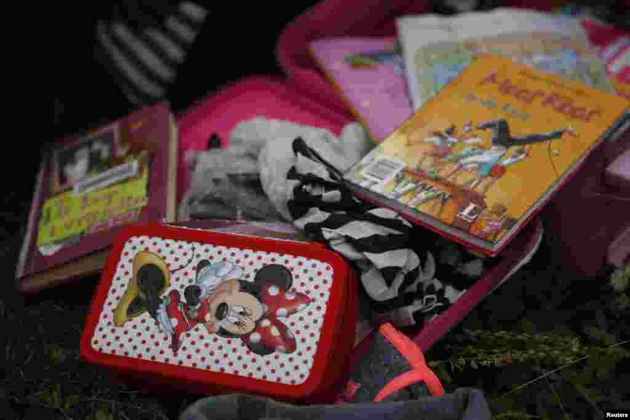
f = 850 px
Prompt: I need the width of the red hardcover book located at column 97, row 195.
(1) 2.4 in
(2) 5.1 in
Response: 2

Prompt: Give an estimate of the distance between the red hardcover book located at column 97, row 195 and the red polka dot tin box located at column 223, row 313.
(1) 17.2 in
(2) 9.0 in
(3) 32.8 in
Response: 2

Prompt: Please report the distance between the lens and the red polka dot tin box located at column 223, row 313.
(1) 46.5 in
(2) 24.0 in
(3) 12.4 in
(4) 6.4 in
Response: 2

Prompt: How long is the red hardcover book located at column 97, row 195?
(1) 2.1 in
(2) 4.2 in
(3) 8.3 in
Response: 3

Prompt: The red polka dot tin box located at column 223, row 313 — real length?
(1) 7.4 in
(2) 4.6 in
Response: 1

